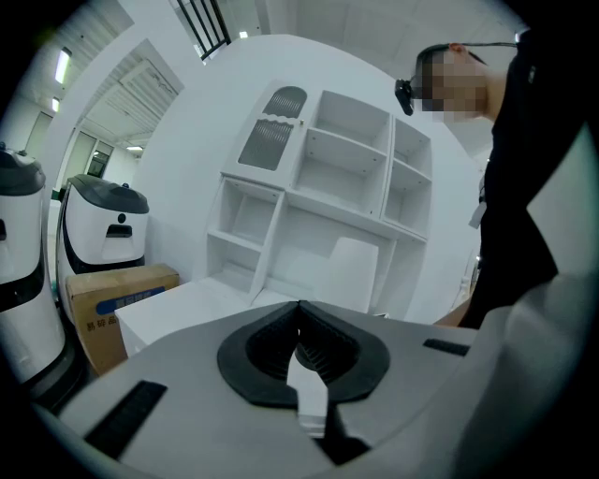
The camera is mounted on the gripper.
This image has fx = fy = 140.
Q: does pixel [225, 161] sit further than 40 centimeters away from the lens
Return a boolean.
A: true
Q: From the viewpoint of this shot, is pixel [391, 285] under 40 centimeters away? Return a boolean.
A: false
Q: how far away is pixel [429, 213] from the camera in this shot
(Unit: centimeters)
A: 55.6 centimeters, roughly.
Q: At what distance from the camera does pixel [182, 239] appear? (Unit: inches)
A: Somewhere near 31.2 inches.
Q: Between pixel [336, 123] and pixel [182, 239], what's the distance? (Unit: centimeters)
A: About 128.7 centimeters.
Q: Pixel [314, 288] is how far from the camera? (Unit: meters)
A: Maybe 0.802 meters.
